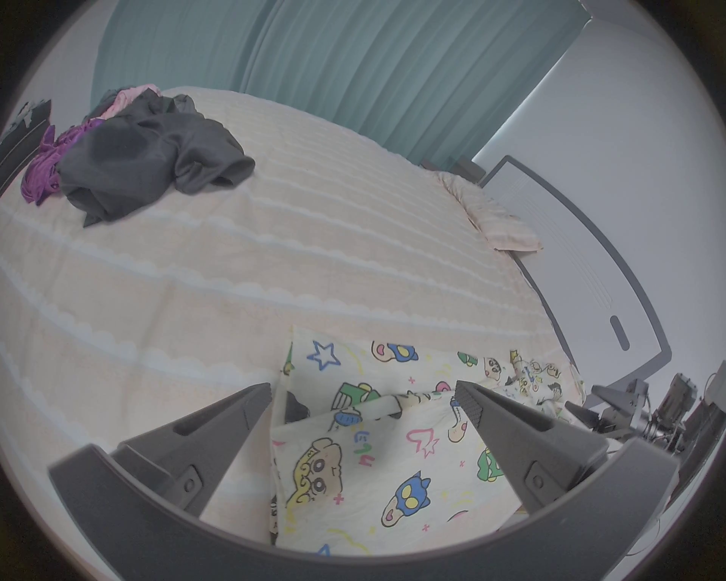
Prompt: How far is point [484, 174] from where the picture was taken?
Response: 46.4 inches.

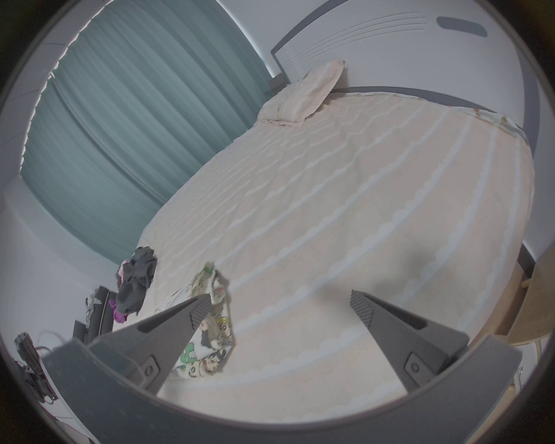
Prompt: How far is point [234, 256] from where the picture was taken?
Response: 12.0 inches.

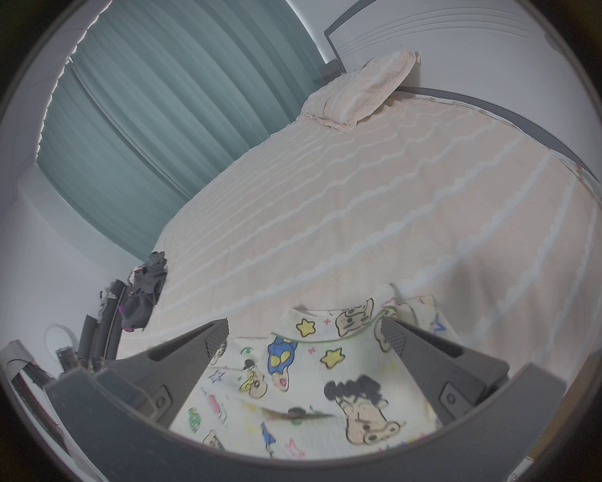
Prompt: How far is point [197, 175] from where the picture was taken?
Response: 52.6 inches.

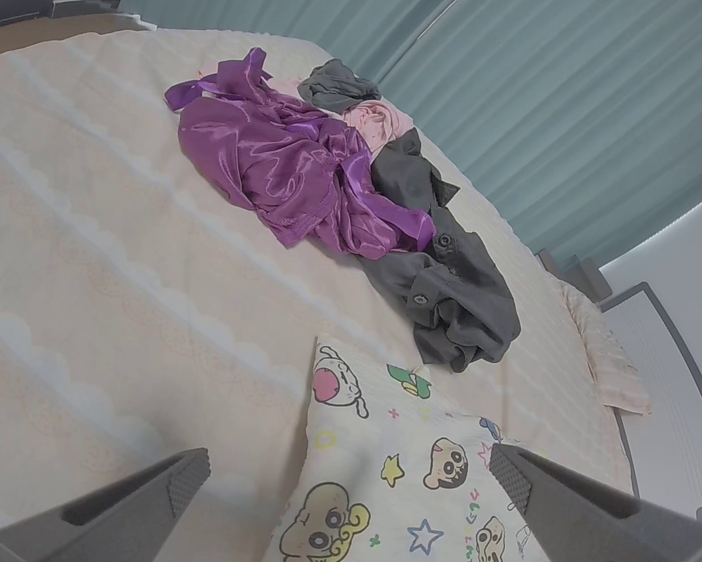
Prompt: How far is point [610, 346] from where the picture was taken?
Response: 41.5 inches.

